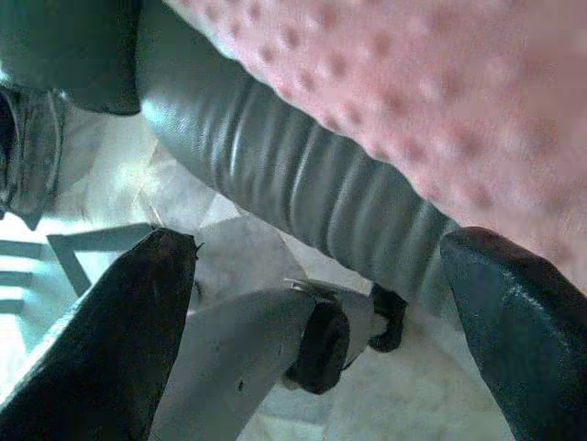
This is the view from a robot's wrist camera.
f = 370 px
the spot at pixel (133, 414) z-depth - 6.6 centimetres
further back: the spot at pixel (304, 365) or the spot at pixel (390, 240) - the spot at pixel (304, 365)
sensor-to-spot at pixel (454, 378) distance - 60.4 centimetres
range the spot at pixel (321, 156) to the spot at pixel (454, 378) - 56.5 centimetres
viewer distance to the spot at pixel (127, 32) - 31.6 centimetres
